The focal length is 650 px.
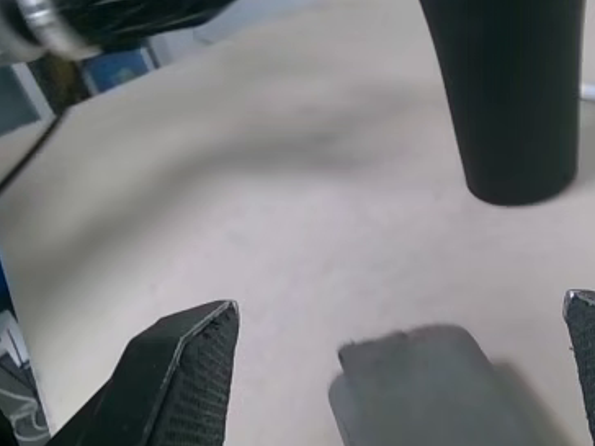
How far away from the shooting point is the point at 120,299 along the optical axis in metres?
0.318

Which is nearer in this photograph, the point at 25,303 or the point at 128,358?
the point at 128,358

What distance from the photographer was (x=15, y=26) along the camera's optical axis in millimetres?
346

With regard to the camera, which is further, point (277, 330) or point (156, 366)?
point (277, 330)

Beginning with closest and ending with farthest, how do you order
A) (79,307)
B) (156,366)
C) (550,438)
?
(156,366)
(550,438)
(79,307)

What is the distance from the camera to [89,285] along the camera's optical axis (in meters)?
0.338

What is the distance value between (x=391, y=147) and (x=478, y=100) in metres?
0.091

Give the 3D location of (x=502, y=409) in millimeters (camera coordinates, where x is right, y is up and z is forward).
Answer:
(57, -52, 172)

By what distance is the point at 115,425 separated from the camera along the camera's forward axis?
2.57 inches

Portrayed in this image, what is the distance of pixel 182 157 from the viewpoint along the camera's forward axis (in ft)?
1.378

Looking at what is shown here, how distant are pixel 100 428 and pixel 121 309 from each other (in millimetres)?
255

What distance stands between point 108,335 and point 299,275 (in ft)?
0.307

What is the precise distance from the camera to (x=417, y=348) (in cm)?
19.8

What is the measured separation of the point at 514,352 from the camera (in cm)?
20.9

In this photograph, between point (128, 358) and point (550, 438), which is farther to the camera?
point (550, 438)

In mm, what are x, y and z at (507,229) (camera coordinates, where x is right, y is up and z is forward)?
(88, -3, 267)

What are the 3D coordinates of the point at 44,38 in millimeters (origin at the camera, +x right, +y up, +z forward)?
(-127, 93, 345)

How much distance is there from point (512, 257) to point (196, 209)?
0.178 metres

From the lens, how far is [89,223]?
0.391 m

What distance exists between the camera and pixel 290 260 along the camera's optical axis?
0.296m

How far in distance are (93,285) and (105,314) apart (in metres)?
0.029

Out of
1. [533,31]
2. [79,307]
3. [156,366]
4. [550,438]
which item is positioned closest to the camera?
[156,366]
